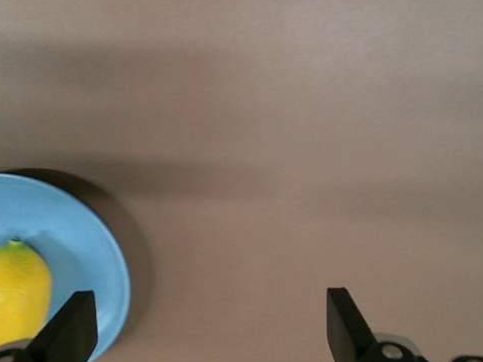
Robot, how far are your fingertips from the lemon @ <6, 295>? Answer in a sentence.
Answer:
The distance from the fingertips to the lemon @ <6, 295> is 8.4 in.
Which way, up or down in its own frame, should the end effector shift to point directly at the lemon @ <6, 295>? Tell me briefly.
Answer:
You'd move down.
